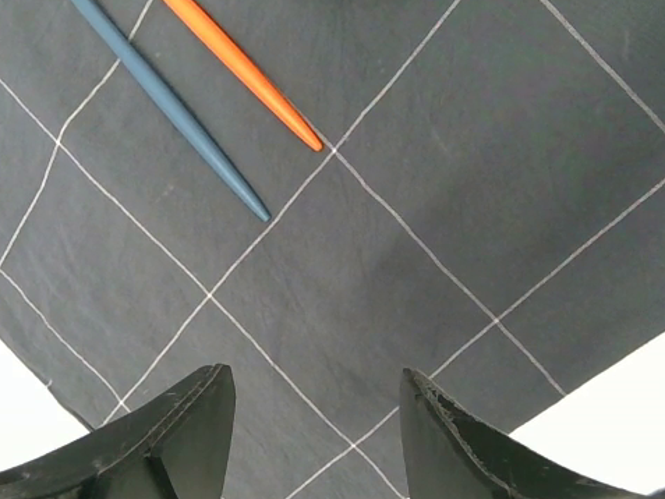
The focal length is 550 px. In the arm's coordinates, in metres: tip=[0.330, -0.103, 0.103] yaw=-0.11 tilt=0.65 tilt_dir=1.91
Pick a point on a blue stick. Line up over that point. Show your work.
Blue stick: pixel (179, 116)
Going straight down, the gripper lands at: (389, 293)
Offset right in the image ≈ -0.091 m
Offset up in the image ≈ 0.071 m
Image right, in the arm's axes = (cos(yaw), sin(yaw)) = (cos(-0.11), sin(-0.11)) = (0.994, -0.110)
Image up, in the arm's axes = (-sin(yaw), cos(yaw)) = (0.110, 0.994)
Move = offset right × image right + offset up × image up = -0.091 × (0.994, -0.110) + 0.071 × (0.110, 0.994) = (-0.083, 0.081) m
Goal = tip + move = (0.330, -0.103) + (-0.083, 0.081) = (0.247, -0.022) m
Distance to move = √((-0.083)² + 0.081²) = 0.116 m
Lined up before the move (within 0.02 m)? 0.116 ≥ 0.02, so no
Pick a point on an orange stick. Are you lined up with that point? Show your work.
Orange stick: pixel (241, 67)
Going straight down, the gripper lands at: (389, 293)
Offset right in the image ≈ -0.061 m
Offset up in the image ≈ 0.090 m
Image right, in the arm's axes = (cos(yaw), sin(yaw)) = (cos(-0.11), sin(-0.11)) = (0.994, -0.110)
Image up, in the arm's axes = (-sin(yaw), cos(yaw)) = (0.110, 0.994)
Move = offset right × image right + offset up × image up = -0.061 × (0.994, -0.110) + 0.090 × (0.110, 0.994) = (-0.051, 0.096) m
Goal = tip + move = (0.330, -0.103) + (-0.051, 0.096) = (0.279, -0.007) m
Distance to move = √((-0.051)² + 0.096²) = 0.109 m
Lined up (within 0.02 m)? 0.109 ≥ 0.02, so no
